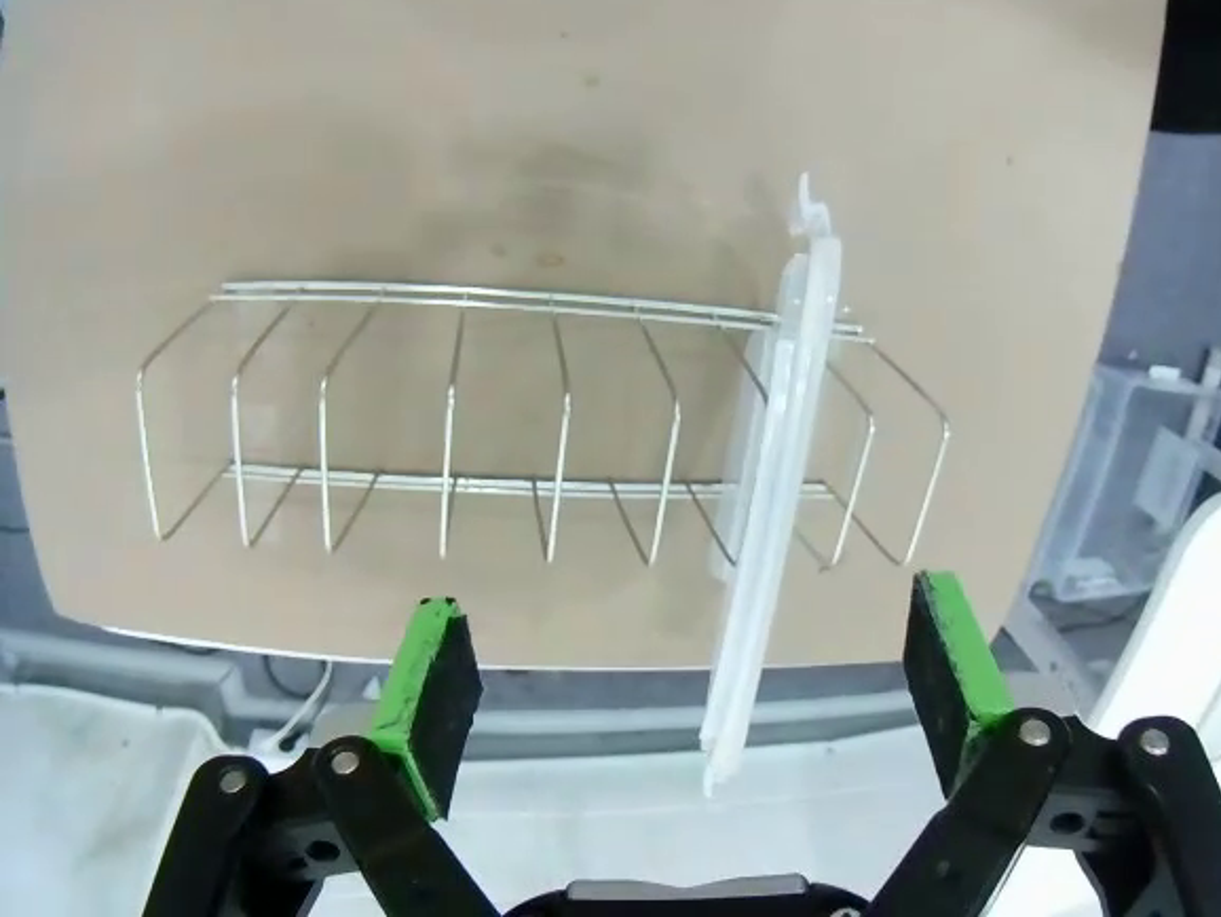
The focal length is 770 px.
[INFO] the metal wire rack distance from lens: 0.379 m.
